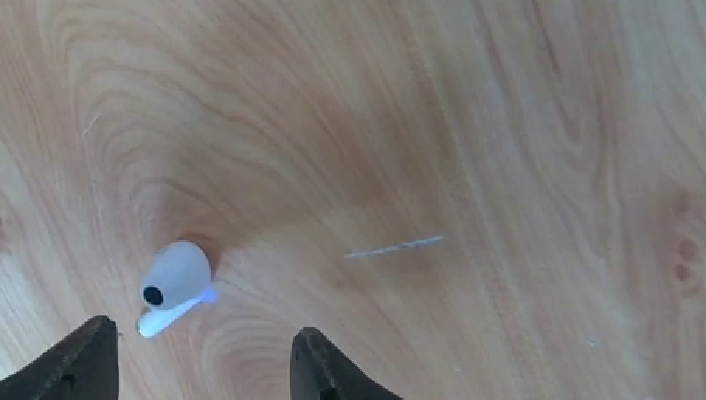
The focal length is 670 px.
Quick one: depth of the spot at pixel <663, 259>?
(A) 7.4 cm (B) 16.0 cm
B
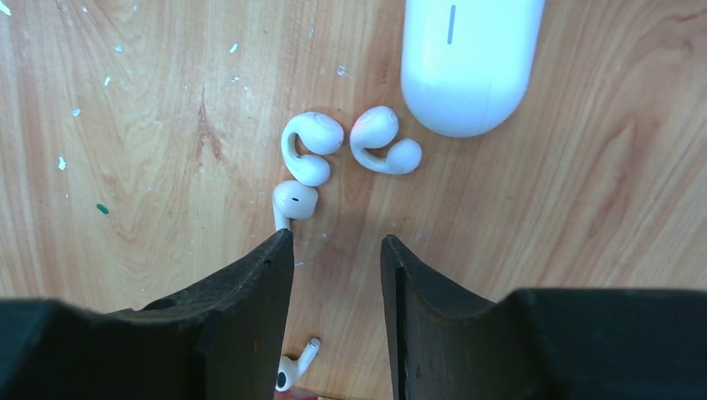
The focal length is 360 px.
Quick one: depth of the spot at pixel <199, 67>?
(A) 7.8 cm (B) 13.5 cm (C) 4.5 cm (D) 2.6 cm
B
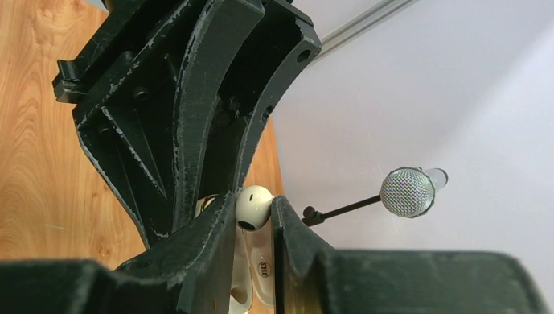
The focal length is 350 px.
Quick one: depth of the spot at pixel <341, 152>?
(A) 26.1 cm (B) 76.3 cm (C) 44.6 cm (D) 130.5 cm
B
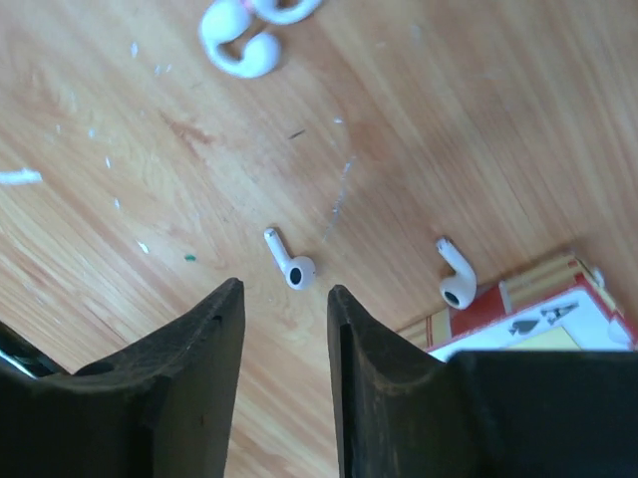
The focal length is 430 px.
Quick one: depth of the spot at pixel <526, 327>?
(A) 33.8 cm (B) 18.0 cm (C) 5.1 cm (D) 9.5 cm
B
